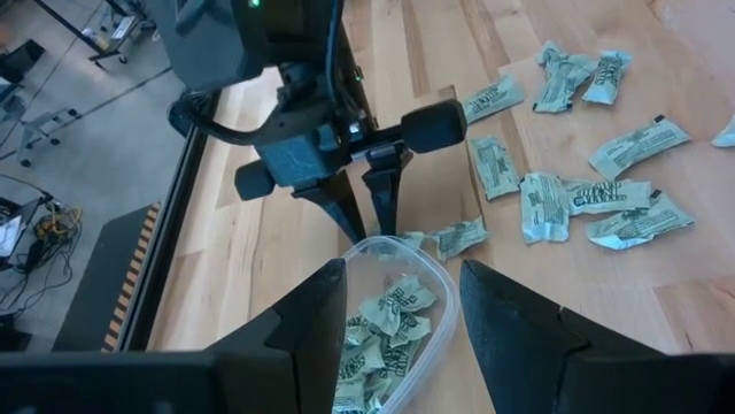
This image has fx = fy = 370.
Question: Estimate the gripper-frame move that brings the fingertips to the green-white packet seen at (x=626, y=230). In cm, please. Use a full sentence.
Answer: Move 15.2 cm to the right, 3.7 cm down and 12.0 cm forward.

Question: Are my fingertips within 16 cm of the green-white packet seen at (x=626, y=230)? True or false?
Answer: false

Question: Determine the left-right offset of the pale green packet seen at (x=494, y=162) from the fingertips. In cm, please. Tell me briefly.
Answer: Should be 9.0 cm to the right.

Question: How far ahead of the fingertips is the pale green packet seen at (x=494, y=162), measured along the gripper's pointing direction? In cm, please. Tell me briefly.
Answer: Approx. 20.3 cm.

